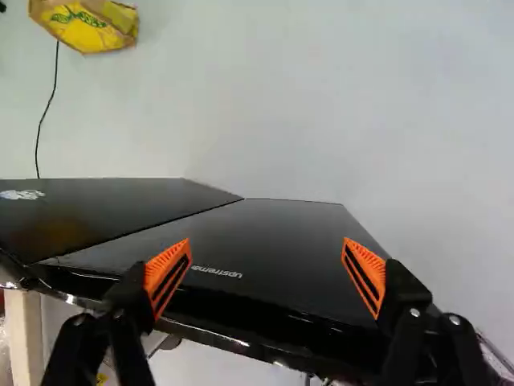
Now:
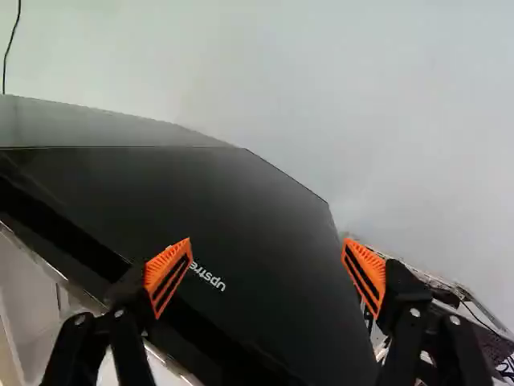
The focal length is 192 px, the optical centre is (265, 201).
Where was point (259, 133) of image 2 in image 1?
[261, 185]
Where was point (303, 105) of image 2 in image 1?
[299, 161]
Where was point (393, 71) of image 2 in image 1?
[375, 131]
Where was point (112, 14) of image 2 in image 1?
[136, 92]
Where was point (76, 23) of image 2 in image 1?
[106, 98]
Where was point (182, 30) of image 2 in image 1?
[195, 104]
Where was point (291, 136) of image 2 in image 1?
[290, 187]
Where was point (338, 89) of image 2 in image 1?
[328, 147]
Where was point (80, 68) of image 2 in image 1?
[108, 134]
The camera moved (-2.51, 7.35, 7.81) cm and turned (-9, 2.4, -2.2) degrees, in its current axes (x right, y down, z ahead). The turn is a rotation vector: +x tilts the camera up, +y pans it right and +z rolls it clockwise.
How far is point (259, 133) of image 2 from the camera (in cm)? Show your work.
Same point in image 1: (261, 185)
Lens distortion: small
With the camera's turn undone = (261, 185) rotated by (9, -2.4, 2.2) degrees = (254, 154)
Parallax in y = 154 - 133 = 21 px
Pixels from centre = 154 - 201 = -47 px
Depth = (focal length * move down - pixels from centre * move ahead) / parallax = (192 * 7.35 - (-47) * 7.81) / 21 = (1411.2 - (-367.07)) / 21 = 1778.27 / 21 = 84.7 cm
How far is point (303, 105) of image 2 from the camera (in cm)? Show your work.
Same point in image 1: (299, 161)
Lens distortion: small
With the camera's turn undone = (299, 161) rotated by (9, -2.4, 2.2) degrees = (294, 130)
Parallax in y = 130 - 105 = 25 px
Pixels from centre = 130 - 201 = -71 px
Depth = (focal length * move down - pixels from centre * move ahead) / parallax = (192 * 7.35 - (-71) * 7.81) / 25 = (1411.2 - (-554.51)) / 25 = 1965.71 / 25 = 78.6 cm
